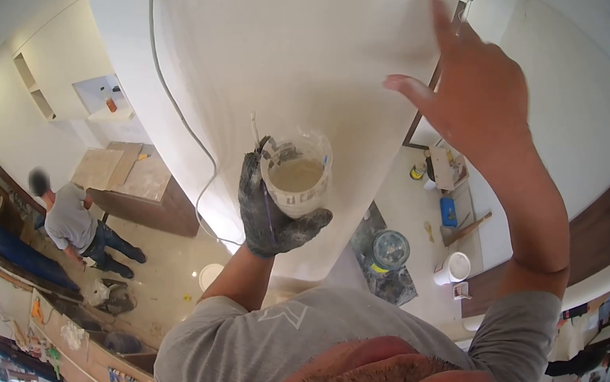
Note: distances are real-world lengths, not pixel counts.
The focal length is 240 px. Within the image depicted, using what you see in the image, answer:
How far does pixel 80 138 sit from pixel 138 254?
1.43m

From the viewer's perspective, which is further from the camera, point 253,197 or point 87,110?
point 87,110

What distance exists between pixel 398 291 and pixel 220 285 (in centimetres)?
172.9

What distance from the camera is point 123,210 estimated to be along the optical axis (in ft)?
6.42

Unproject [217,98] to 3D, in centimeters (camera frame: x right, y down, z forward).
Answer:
(-13.4, -14.0, 33.3)

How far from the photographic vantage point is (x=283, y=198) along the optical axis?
26.2 centimetres

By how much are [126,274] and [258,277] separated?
2.64 meters

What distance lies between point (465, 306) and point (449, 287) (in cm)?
30.6

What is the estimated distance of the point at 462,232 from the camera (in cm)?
210.4

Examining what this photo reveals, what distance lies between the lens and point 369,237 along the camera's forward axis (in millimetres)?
1935

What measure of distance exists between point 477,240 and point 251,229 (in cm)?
233.6

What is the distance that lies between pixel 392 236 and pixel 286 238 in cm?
156.3

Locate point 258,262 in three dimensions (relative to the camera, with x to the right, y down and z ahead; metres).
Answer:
(-0.073, 0.114, 0.367)

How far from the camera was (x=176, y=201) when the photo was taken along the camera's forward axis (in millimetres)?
1773

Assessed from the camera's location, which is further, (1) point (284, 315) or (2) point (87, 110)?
(2) point (87, 110)

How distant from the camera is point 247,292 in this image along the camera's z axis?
15.32 inches

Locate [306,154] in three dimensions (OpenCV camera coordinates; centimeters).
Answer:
(0.2, -4.8, 31.8)

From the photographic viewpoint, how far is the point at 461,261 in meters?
1.84

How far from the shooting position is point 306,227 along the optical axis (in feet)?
0.95

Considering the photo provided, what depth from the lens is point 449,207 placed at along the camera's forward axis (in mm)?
2404
